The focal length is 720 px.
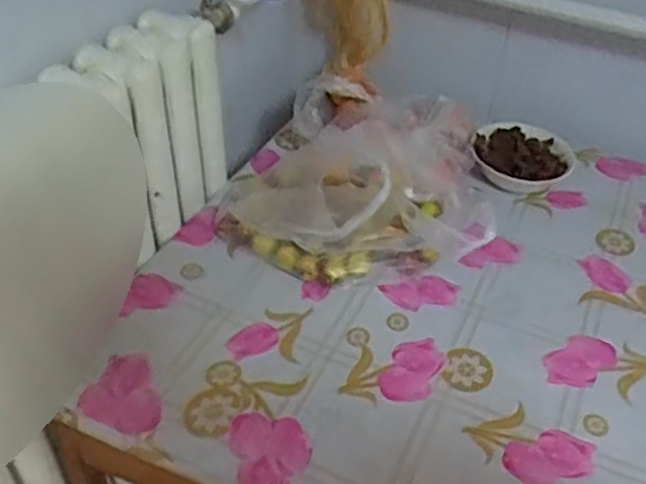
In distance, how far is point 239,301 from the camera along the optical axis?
0.904 meters

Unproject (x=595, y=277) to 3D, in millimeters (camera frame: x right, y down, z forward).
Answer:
(364, 47, 939)

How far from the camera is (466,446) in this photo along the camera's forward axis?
747mm

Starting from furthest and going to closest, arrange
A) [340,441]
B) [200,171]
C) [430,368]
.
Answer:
[200,171] > [430,368] > [340,441]

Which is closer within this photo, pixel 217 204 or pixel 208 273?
pixel 208 273

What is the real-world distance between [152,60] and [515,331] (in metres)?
0.544

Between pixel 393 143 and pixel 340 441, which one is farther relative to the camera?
pixel 393 143

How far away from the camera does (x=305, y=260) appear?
906 millimetres

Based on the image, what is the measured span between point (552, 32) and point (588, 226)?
353 millimetres

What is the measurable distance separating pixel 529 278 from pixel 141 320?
0.492 metres

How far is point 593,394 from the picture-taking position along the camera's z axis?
0.800m

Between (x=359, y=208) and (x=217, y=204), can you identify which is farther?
(x=217, y=204)

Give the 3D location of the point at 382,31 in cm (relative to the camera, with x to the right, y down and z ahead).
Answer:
(11.0, -38.7, 131.2)

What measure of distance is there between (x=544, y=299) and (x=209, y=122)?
0.520 metres

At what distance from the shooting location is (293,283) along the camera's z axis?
91.3cm

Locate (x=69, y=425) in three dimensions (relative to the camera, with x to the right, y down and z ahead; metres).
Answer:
(-0.277, 0.201, 0.802)

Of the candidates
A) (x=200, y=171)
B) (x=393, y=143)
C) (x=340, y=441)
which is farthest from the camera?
(x=200, y=171)

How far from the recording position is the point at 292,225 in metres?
0.881

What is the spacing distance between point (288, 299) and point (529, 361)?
0.302 metres

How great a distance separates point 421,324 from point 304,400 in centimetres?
17.7

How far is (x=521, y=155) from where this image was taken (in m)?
1.058

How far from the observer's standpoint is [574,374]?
82.3 centimetres

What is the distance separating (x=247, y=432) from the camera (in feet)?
2.470
